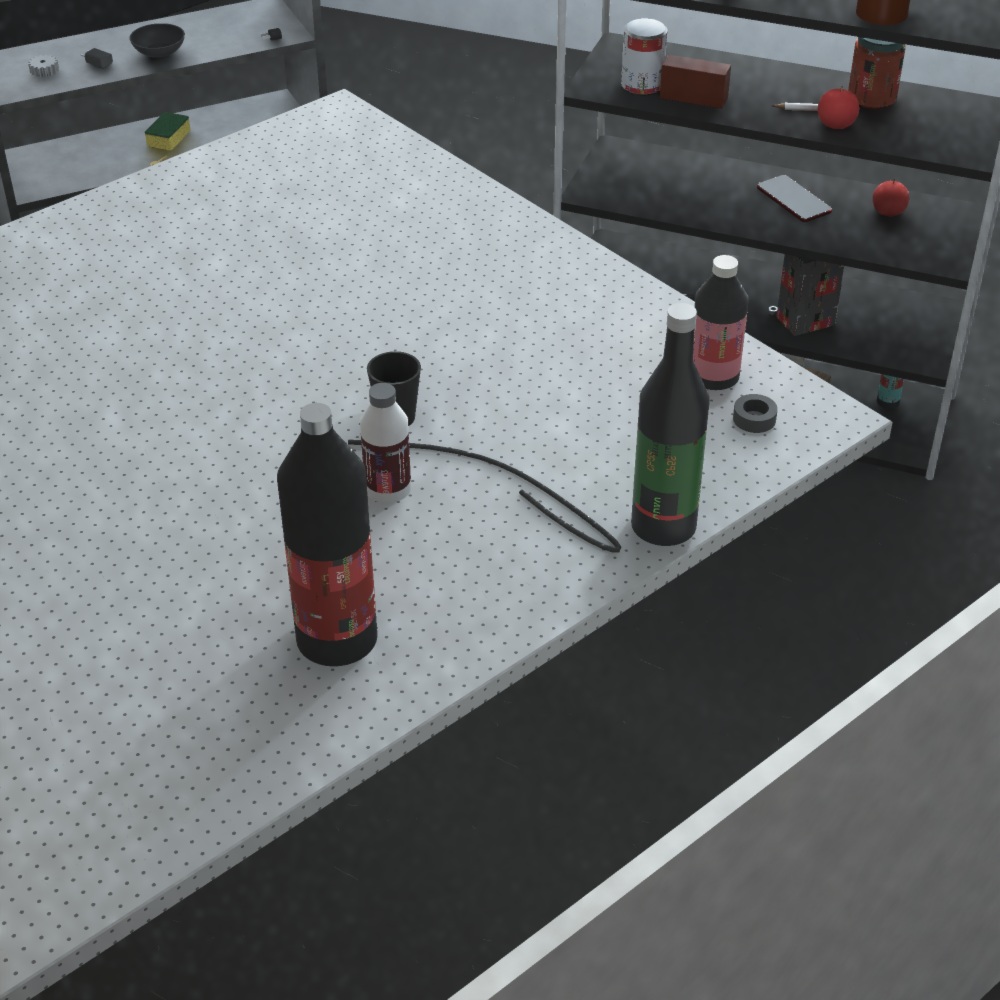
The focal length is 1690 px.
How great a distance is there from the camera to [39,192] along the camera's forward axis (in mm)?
3465

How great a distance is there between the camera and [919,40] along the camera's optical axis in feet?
8.64

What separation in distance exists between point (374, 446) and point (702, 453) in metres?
0.37

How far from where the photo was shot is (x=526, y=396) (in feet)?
7.02

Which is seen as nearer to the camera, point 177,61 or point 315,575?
point 315,575

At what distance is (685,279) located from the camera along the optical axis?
3249 mm

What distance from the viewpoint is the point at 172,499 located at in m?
2.00

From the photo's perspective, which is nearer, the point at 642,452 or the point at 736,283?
the point at 642,452

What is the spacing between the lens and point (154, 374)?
7.134ft

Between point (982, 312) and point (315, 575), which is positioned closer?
point (315, 575)

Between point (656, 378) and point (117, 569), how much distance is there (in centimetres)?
64.2

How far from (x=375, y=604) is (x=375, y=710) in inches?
4.73

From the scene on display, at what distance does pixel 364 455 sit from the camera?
1.96 metres

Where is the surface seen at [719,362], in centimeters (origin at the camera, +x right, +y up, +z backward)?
(27.5, 17.2, -211.9)

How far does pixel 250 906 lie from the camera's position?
2.46 m

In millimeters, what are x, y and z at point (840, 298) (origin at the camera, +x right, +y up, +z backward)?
(645, 382, -3202)

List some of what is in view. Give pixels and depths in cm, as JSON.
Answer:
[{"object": "bottle", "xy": [327, 543], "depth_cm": 167.7}]

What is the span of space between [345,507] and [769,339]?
161.6 centimetres
